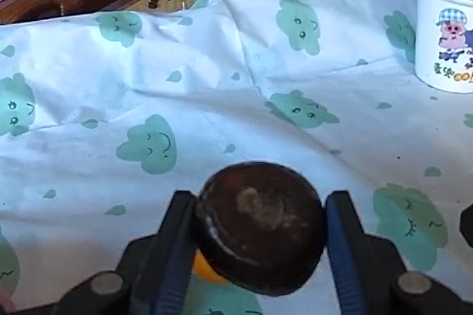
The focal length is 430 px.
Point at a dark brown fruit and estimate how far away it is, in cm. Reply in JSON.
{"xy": [261, 231], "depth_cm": 10.4}
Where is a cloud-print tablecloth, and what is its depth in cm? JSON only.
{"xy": [148, 108], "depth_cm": 33.7}
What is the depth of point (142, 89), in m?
0.363
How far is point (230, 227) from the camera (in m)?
0.103
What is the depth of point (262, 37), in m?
0.404
